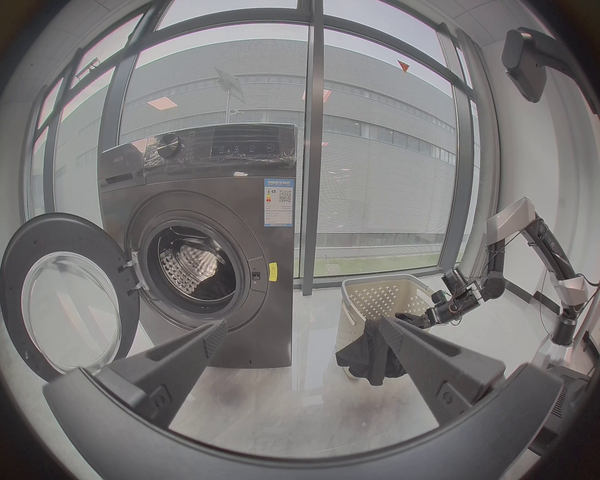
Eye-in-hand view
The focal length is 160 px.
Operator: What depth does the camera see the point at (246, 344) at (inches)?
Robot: The depth of the point at (246, 344) is 19.2in.
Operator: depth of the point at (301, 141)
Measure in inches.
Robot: The point at (301, 141) sits 35.0in from the camera.
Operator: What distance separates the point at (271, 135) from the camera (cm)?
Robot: In camera coordinates, the point at (271, 135) has a depth of 31.6cm.
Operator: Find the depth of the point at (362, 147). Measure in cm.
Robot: From the viewpoint of this photo, the point at (362, 147) is 95.4cm away.
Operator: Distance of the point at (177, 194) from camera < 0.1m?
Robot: Nope.
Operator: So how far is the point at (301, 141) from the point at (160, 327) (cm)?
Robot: The distance from the point at (301, 141) to the point at (160, 327) is 114.0cm.
